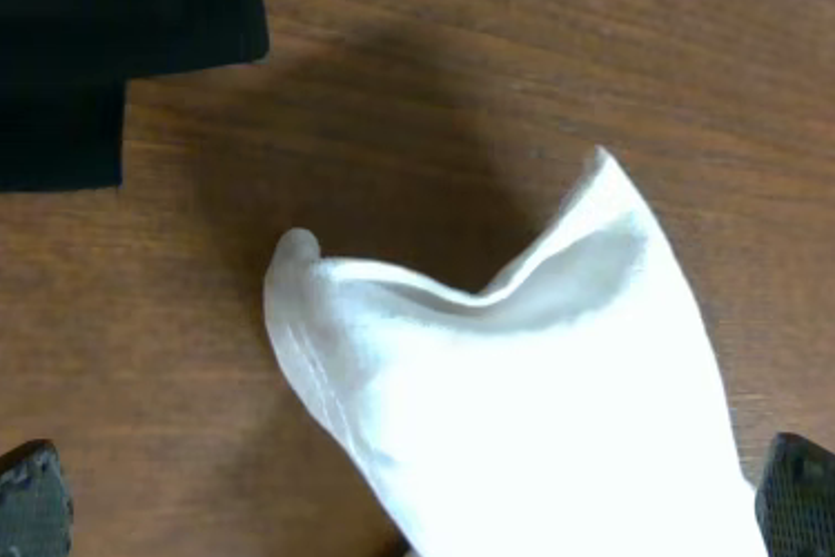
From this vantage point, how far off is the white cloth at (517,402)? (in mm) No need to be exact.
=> approximately 134 mm
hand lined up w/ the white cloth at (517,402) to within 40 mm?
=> yes
